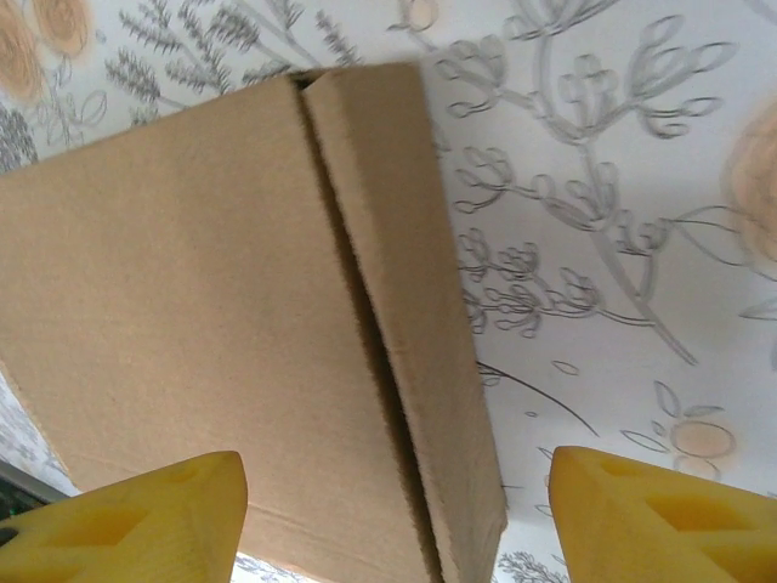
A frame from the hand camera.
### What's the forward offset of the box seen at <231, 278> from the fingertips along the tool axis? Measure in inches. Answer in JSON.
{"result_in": 1.2}

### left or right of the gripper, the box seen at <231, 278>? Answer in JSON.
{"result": "left"}

